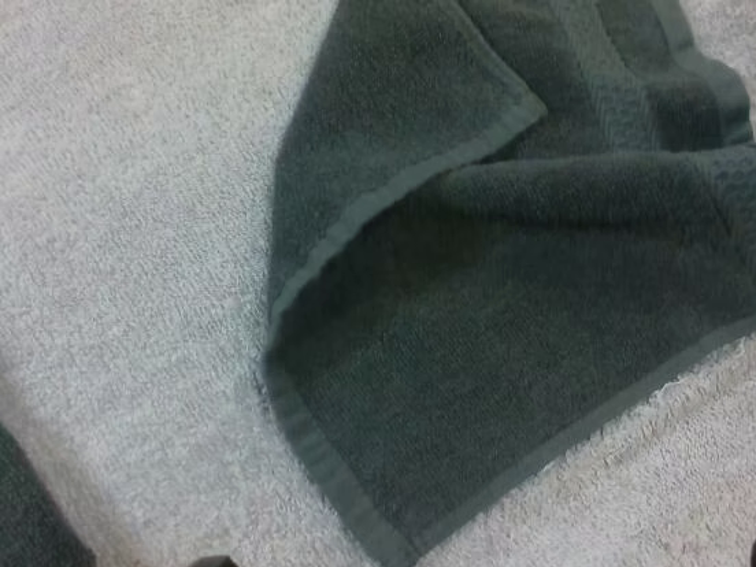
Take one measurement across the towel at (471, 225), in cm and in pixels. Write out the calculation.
True span ≈ 21.6 cm
Edge pixels: (267, 355), (723, 66)
Span in pixels = sqrt((723 - 267)^2 + (355 - 66)^2) = 540 px
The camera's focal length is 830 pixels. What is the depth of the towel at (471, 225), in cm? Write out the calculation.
Distance from the camera = focal length * true span / span in pixels = 830 * 21.6 / 540 = 33.2 cm
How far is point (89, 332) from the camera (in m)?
0.29
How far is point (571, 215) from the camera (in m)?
0.31
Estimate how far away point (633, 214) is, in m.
0.31
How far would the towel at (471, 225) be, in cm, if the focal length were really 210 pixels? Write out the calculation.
Distance from the camera = focal length * true span / span in pixels = 210 * 21.6 / 540 = 8.4 cm
